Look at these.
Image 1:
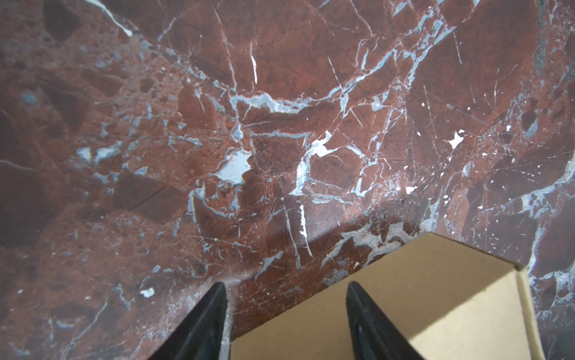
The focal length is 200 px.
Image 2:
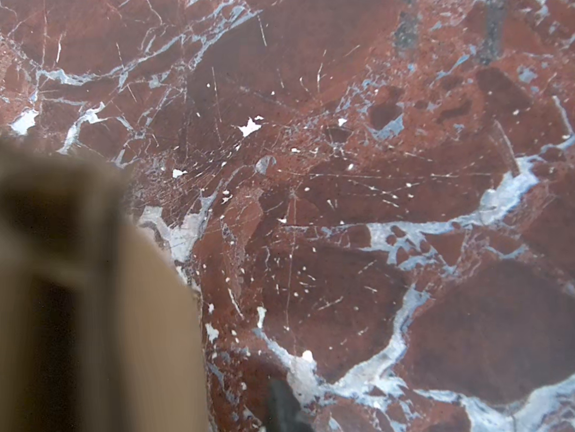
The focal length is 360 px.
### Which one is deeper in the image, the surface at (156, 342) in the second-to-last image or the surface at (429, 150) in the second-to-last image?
the surface at (429, 150) in the second-to-last image

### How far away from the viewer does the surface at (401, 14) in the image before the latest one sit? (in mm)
roughly 130 mm

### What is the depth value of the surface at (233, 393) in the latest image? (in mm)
roughly 194 mm

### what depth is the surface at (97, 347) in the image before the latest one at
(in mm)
roughly 105 mm

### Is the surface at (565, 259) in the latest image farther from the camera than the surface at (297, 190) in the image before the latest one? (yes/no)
yes

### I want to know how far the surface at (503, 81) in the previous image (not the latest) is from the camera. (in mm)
roughly 153 mm

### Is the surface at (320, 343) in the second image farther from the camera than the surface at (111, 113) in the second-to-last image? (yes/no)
yes

